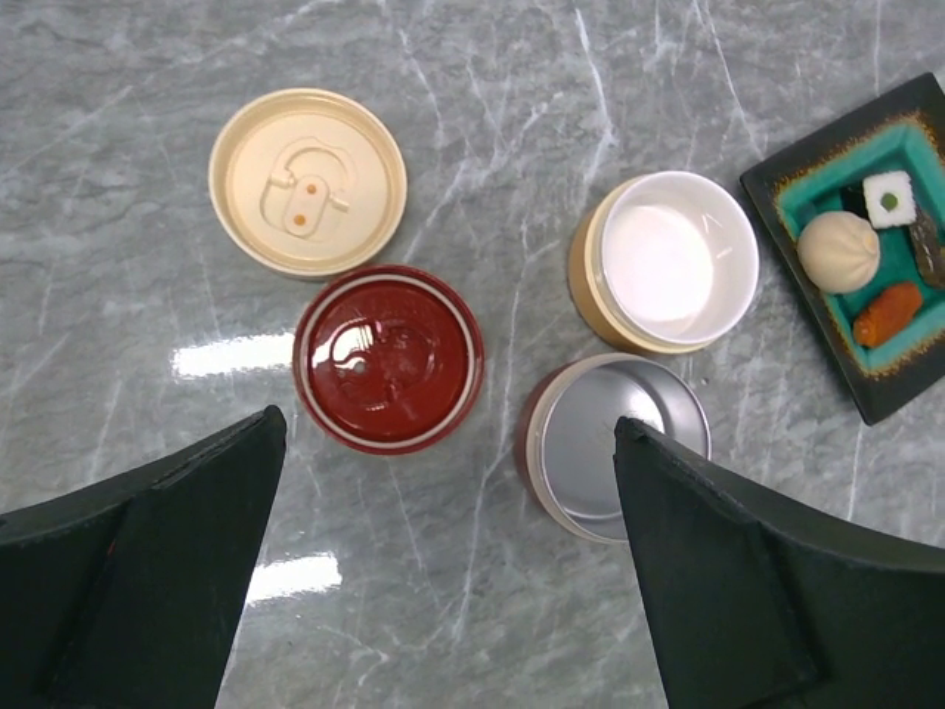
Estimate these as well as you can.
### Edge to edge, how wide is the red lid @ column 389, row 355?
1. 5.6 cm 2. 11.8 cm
2

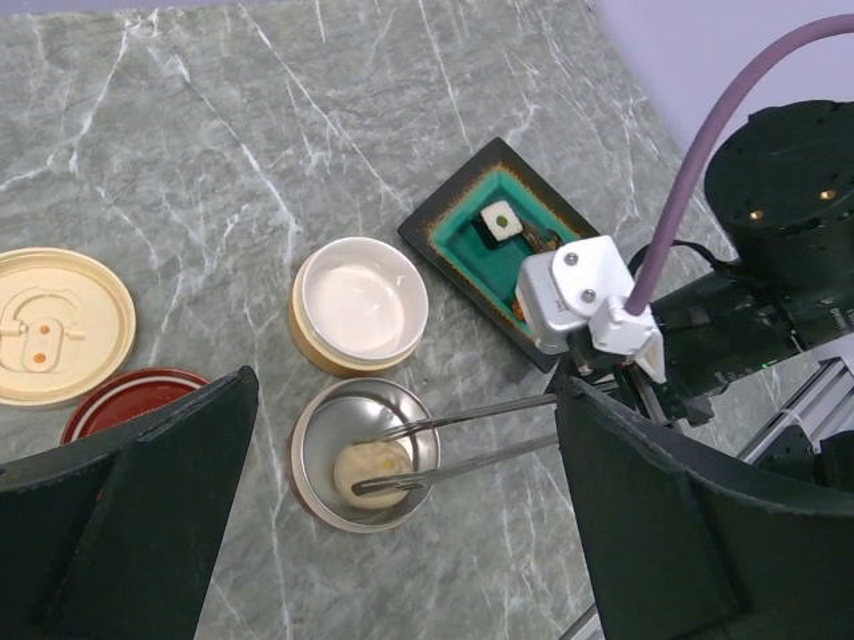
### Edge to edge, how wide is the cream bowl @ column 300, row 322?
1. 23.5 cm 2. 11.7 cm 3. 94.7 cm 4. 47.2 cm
2

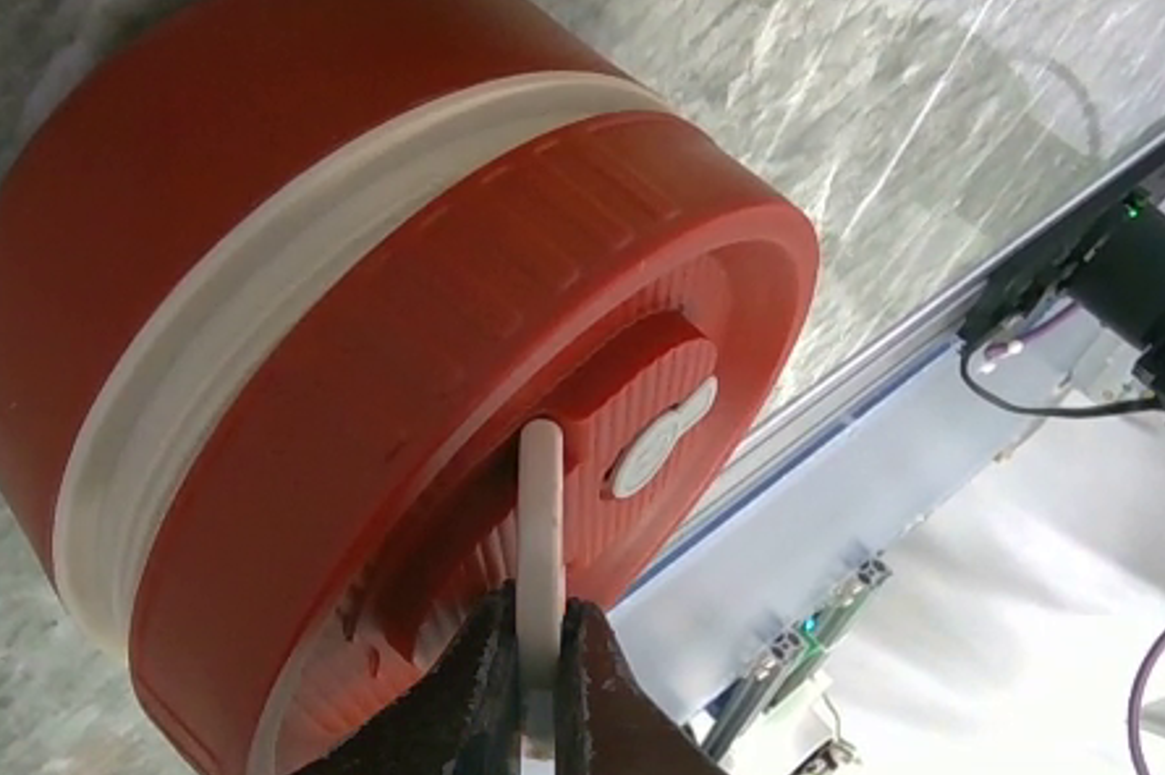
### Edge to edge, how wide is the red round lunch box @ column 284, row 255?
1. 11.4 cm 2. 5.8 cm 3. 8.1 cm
1

